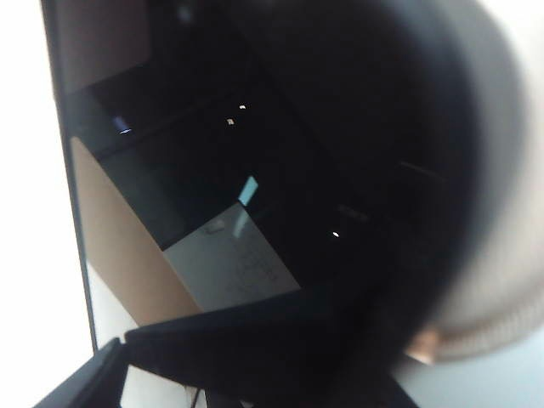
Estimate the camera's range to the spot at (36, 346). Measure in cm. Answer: 22.5
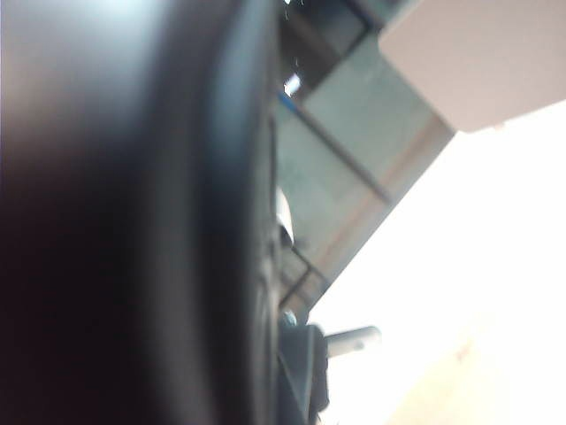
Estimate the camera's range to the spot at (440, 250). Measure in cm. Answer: 71.0
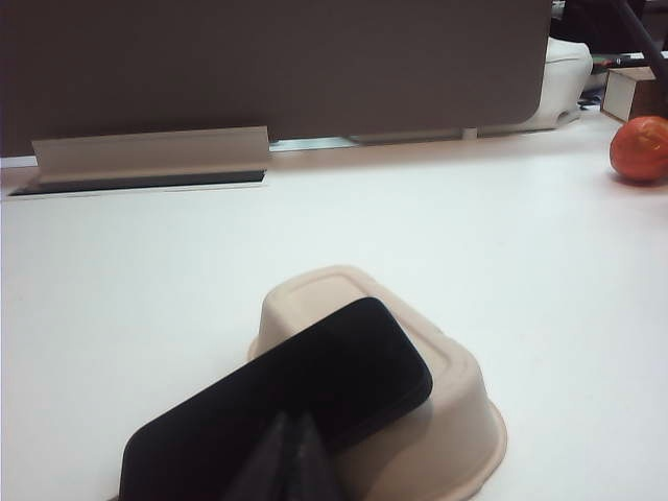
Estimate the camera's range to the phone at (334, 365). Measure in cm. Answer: 24.4
